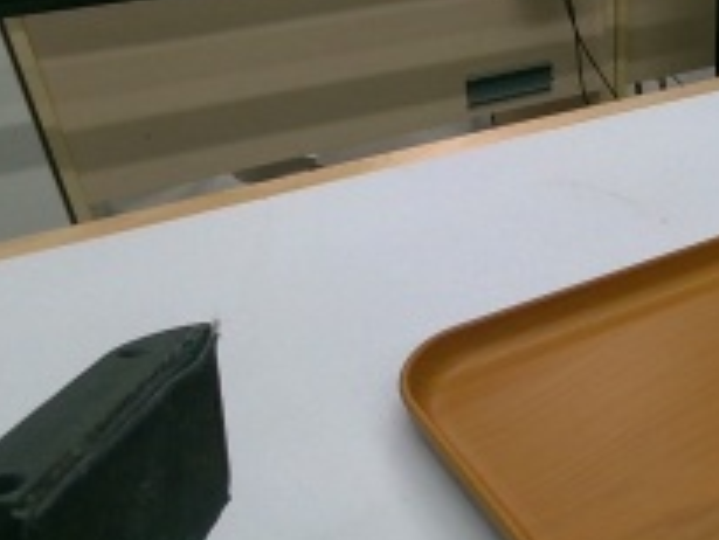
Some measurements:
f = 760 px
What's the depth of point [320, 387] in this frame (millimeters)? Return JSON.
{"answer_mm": 272}
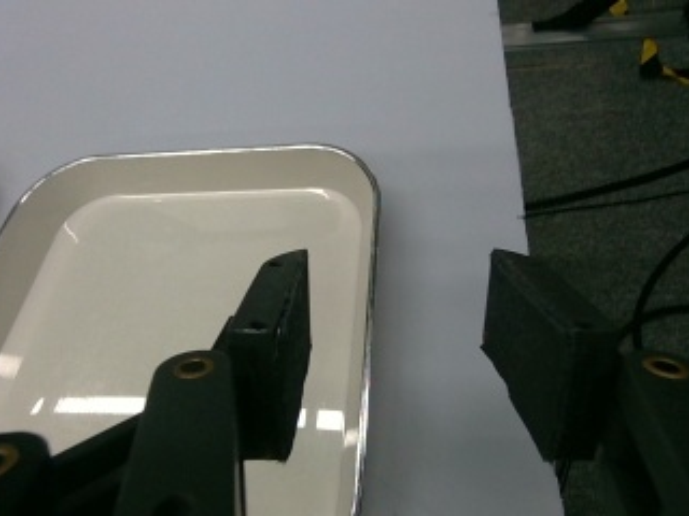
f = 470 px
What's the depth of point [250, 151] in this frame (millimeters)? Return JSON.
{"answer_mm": 186}
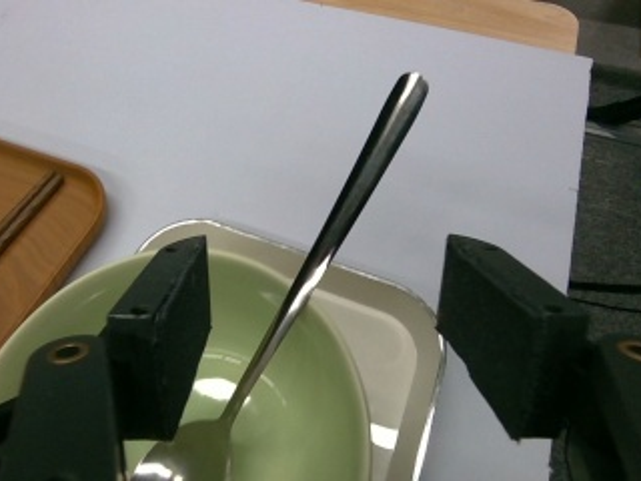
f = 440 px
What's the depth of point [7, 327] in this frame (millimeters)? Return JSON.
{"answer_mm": 200}
